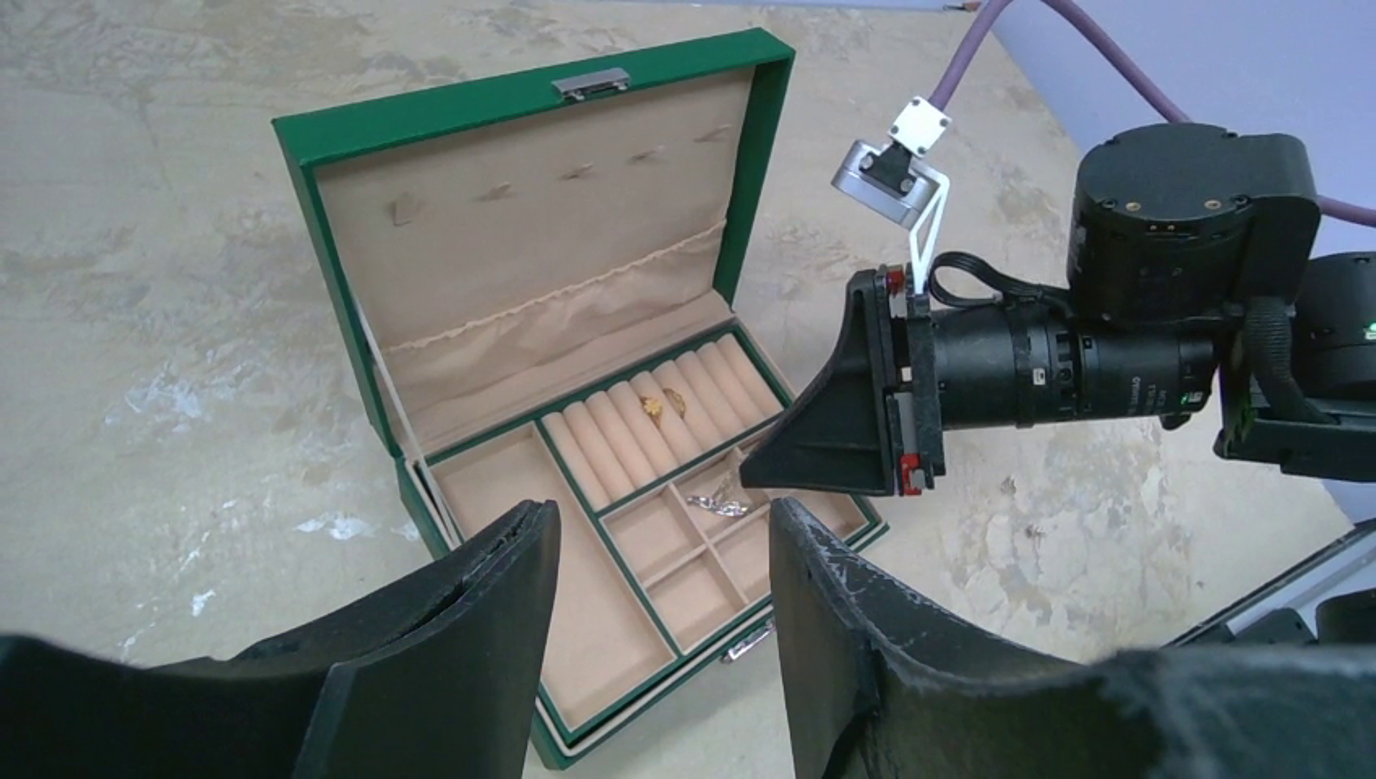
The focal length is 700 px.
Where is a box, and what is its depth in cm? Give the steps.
Location: (528, 202)
Edges: (530, 72), (654, 701)
Size in the image = sqrt((654 - 530)**2 + (701 - 72)**2) = 641 px
Real size ~ 28.6 cm
Distance = focal length * real size / size in the image = 700 * 28.6 / 641 = 31.2 cm
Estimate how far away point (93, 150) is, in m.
0.437
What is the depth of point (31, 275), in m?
0.393
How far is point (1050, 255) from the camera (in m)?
0.691
